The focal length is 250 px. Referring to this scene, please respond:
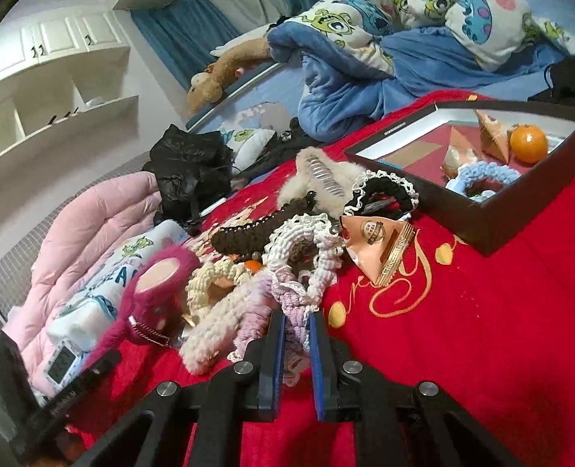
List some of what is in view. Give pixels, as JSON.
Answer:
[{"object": "box", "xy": [533, 206]}]

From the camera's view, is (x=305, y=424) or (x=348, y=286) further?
(x=348, y=286)

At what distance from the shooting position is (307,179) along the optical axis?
0.844ft

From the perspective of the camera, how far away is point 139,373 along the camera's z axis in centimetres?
23.6

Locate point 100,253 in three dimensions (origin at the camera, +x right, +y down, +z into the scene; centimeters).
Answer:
(-84.2, 7.0, 89.3)

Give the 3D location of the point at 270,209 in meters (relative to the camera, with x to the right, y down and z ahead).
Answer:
(-0.036, -0.049, 0.516)

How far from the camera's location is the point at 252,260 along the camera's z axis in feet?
0.842

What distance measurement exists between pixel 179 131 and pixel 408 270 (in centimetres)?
161.8

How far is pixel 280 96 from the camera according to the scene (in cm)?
123.7

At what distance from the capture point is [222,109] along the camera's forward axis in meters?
1.352

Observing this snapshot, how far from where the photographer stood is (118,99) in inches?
49.58

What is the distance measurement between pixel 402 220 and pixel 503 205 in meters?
0.092

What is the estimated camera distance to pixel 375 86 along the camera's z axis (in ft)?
2.362

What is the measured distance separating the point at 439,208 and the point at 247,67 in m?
1.433

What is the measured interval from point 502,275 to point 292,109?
1368 millimetres

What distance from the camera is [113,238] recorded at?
966 mm

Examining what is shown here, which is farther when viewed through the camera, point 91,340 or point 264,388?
point 91,340

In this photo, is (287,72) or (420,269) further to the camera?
(287,72)
